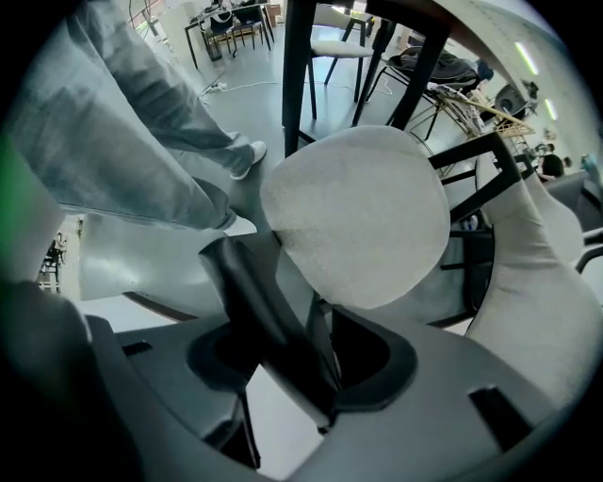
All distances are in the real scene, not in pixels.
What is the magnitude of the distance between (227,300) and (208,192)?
556 mm

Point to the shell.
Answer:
[250,292]

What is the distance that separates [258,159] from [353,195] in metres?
0.691

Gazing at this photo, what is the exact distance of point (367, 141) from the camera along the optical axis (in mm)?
266

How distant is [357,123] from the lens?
860mm

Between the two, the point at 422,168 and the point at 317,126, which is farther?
the point at 317,126

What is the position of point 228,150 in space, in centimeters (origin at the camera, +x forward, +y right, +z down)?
(48.3, -29.6, -35.6)

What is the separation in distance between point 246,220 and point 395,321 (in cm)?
100.4

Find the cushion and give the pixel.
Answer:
(363, 216)

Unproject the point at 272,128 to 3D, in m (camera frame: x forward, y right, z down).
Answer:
(0.797, -0.194, -0.730)

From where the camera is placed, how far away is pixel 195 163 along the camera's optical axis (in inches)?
31.43

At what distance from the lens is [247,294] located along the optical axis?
0.082 meters

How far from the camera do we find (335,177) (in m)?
0.263

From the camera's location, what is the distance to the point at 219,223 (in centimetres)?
57.3

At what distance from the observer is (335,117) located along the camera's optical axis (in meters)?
0.847

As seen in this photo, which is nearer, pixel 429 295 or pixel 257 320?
pixel 257 320

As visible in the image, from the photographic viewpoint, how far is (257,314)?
0.267ft

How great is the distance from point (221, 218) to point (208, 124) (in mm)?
376

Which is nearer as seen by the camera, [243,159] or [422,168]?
[422,168]
